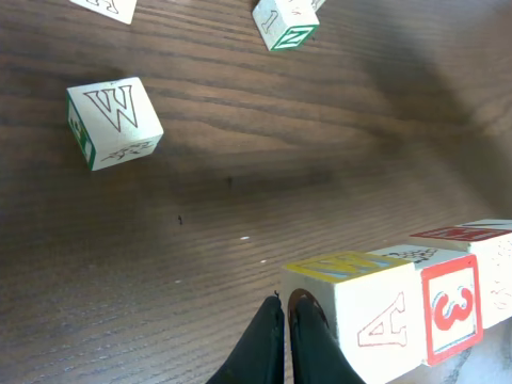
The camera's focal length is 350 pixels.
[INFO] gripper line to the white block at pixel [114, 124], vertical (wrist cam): up: 3.4 centimetres
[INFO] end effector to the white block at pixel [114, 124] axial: 7.5 centimetres
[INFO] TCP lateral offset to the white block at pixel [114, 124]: left: 7.4 centimetres
